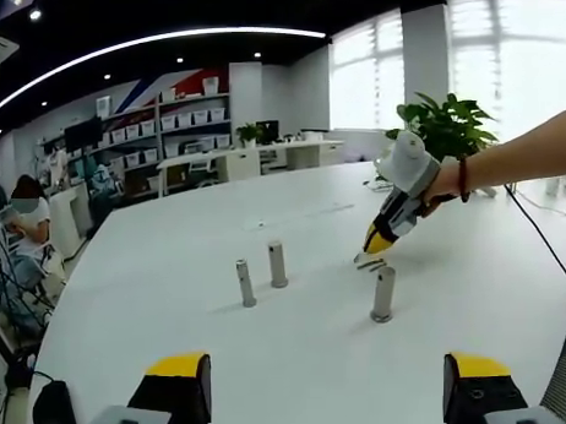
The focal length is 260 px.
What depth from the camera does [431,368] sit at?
7.24 inches

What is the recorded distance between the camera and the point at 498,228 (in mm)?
468

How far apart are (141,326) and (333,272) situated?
29.5 cm

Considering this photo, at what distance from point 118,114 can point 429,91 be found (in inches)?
215.89

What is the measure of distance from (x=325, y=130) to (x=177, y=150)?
2.928m

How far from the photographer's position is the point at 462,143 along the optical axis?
0.698 metres

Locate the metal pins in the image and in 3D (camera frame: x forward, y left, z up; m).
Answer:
(278, 262), at (0.345, 0.006, -0.068)

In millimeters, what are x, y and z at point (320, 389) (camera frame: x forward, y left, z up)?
(190, -29, -157)

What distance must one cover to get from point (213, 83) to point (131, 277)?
5370mm

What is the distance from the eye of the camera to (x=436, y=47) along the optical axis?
6.749 ft

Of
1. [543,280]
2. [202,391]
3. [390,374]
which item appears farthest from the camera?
[543,280]

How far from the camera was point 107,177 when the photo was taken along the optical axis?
3661 millimetres

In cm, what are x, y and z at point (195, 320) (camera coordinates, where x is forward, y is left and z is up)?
(29.9, 11.7, -13.4)

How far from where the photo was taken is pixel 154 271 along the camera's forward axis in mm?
429

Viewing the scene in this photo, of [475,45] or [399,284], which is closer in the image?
[399,284]

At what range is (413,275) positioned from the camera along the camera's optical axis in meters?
0.342

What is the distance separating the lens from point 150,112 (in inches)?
180.56

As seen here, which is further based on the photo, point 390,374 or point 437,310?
point 437,310
